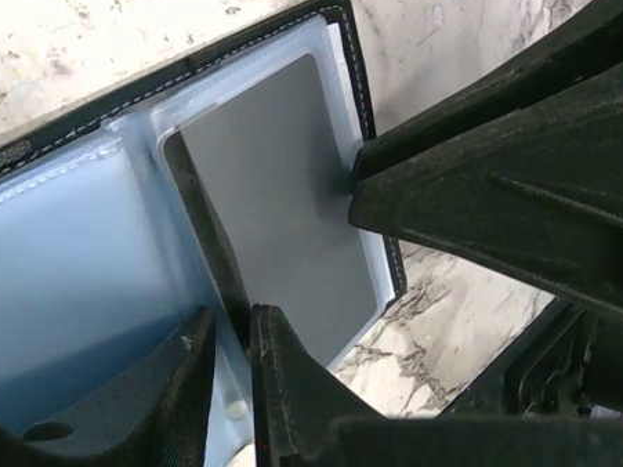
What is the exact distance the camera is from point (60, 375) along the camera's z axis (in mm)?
119

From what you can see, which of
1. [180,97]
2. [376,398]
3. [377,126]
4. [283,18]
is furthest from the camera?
[376,398]

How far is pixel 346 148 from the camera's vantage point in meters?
0.182

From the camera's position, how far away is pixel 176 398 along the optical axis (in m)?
0.086

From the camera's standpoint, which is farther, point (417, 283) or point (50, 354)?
point (417, 283)

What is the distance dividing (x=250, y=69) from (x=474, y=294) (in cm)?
16.4

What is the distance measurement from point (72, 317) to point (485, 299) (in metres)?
0.208

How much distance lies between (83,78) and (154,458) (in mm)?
83

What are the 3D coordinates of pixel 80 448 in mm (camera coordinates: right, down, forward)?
(-26, 24, 64)

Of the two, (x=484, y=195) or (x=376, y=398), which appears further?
(x=376, y=398)

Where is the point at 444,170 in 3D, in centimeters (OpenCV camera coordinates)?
(3.2, -1.5, 14.9)

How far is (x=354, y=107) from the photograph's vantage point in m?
0.185

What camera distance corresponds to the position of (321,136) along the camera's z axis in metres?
0.172

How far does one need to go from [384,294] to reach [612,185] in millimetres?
83

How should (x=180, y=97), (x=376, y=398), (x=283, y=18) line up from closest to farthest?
(x=180, y=97), (x=283, y=18), (x=376, y=398)

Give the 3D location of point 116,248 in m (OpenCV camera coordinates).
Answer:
(-0.042, 0.003, 0.126)

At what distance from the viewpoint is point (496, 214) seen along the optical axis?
155 millimetres

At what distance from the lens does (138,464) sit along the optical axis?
0.059m

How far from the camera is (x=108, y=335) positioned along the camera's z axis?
127mm

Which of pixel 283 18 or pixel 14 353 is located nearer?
pixel 14 353

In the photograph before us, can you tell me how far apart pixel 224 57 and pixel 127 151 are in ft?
0.122

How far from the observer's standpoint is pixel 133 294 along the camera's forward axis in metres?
0.131
